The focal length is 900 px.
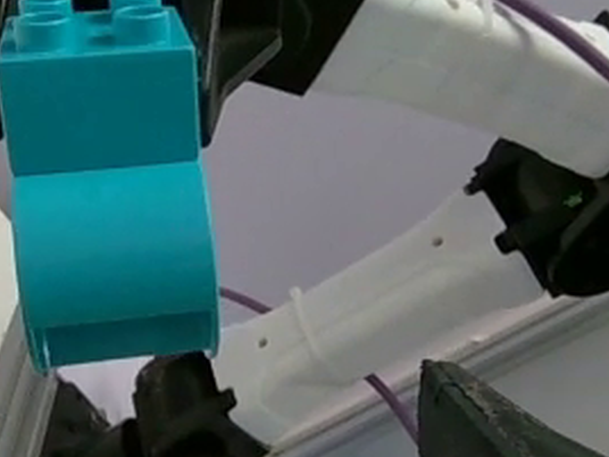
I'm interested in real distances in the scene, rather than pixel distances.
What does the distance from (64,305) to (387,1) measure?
0.25 meters

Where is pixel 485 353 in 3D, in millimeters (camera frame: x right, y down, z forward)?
(178, 125, 899)

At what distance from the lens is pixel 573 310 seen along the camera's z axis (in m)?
0.89

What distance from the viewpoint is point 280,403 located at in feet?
1.75

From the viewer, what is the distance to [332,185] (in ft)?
2.73

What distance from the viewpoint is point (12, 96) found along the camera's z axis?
138 millimetres

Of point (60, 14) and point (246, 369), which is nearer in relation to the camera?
point (60, 14)

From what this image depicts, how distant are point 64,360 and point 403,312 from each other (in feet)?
1.25

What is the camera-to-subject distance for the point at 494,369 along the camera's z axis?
36.11 inches

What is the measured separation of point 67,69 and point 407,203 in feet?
2.37

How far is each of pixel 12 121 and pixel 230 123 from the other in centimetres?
66.0

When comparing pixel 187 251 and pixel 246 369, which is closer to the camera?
pixel 187 251

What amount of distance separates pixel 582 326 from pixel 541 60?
1.820 ft

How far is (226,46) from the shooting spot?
225 millimetres

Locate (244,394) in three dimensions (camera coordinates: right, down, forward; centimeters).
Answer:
(-3.7, 10.0, 53.2)

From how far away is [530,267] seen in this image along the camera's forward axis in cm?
49.7

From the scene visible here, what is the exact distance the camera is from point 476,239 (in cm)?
50.6

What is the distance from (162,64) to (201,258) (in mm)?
31

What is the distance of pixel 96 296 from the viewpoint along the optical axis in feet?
0.46

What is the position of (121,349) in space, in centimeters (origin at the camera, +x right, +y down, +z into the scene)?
(-3.1, 2.0, 14.8)
